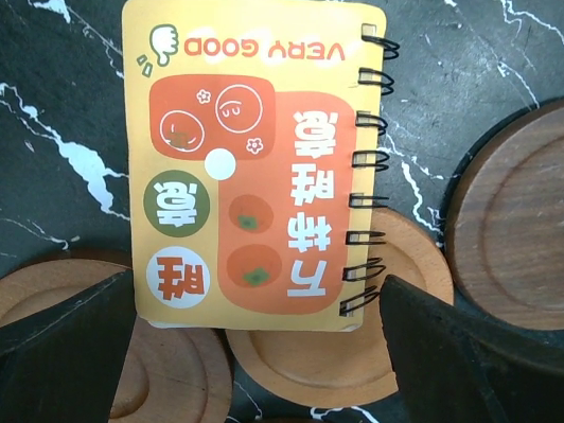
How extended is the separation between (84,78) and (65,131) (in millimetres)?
20

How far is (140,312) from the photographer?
0.141 m

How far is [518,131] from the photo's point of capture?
142 millimetres

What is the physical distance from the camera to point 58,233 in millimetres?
152

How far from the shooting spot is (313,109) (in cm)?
13.1

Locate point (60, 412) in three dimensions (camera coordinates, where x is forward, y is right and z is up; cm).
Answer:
(8.8, -4.9, -4.5)

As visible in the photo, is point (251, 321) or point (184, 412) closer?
point (251, 321)

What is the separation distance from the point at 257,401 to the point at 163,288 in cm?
7.6

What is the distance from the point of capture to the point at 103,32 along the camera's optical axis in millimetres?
133

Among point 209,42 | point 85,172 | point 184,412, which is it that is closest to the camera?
point 209,42

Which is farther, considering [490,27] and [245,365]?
[245,365]

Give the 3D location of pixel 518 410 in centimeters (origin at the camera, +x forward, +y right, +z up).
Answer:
(6.6, 3.8, -3.2)

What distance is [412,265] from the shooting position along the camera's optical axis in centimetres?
15.6

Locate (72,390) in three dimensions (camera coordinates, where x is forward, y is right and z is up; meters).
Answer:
(0.094, -0.050, -0.043)

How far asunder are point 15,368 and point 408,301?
0.314 feet

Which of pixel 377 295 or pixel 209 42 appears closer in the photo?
pixel 209 42

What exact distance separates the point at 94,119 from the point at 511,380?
13.9cm

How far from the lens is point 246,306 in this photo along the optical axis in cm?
14.1

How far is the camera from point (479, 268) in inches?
6.19

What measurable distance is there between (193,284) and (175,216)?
0.024 m

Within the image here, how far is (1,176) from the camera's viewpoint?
0.475ft

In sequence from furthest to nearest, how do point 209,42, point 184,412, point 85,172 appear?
point 184,412, point 85,172, point 209,42

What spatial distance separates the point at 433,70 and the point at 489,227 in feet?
0.195
